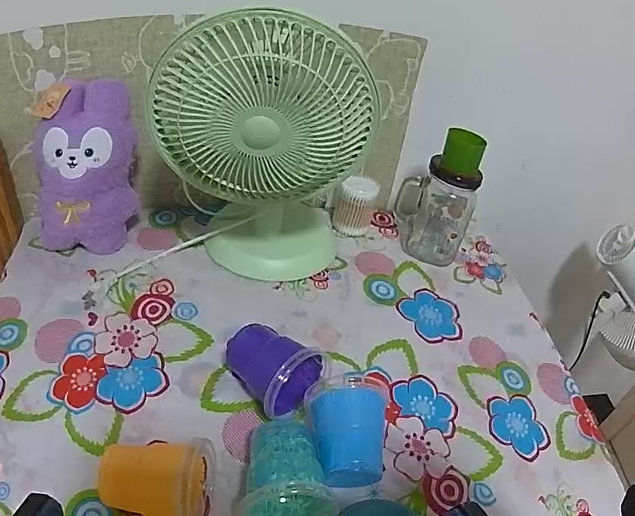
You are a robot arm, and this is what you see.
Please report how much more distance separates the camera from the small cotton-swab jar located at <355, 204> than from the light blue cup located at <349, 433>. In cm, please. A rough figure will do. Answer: ~29cm
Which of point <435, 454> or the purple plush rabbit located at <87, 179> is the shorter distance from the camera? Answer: point <435, 454>
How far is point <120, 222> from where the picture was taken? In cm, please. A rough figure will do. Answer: ~58cm
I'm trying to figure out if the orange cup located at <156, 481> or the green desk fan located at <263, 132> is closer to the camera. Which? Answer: the orange cup
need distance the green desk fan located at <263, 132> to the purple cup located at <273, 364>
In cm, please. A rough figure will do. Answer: ~21cm
